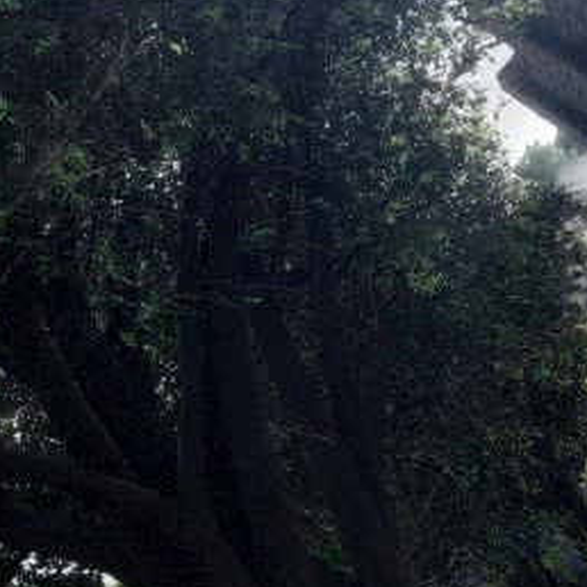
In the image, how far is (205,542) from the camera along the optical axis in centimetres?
385

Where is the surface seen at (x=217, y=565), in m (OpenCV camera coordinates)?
(-0.40, 1.24, 3.84)

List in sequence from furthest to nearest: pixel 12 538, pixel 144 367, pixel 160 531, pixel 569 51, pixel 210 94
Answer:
pixel 569 51 > pixel 144 367 > pixel 12 538 > pixel 160 531 > pixel 210 94

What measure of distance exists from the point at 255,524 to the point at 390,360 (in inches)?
141

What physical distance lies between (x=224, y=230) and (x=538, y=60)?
1663cm

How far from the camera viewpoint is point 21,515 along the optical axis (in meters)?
4.28

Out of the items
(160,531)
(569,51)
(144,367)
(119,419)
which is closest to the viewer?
(160,531)

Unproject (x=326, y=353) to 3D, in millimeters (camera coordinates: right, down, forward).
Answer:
(204, 392, 5794)

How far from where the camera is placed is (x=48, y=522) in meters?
4.22

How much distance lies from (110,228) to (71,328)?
9.65ft

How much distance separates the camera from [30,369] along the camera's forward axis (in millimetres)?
3452

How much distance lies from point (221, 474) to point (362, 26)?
3.07 meters

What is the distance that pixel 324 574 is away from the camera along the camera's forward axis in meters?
5.41

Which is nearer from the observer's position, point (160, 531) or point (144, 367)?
point (160, 531)

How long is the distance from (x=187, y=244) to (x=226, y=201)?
456 mm

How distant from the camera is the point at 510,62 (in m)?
23.3

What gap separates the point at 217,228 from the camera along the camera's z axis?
15.4 ft

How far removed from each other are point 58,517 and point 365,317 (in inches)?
163

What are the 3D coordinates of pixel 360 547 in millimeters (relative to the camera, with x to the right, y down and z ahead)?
(371, 1539, 5263)

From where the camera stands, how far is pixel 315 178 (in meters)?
5.54

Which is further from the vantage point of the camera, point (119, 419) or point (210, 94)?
point (119, 419)

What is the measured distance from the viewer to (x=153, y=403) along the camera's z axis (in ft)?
15.8
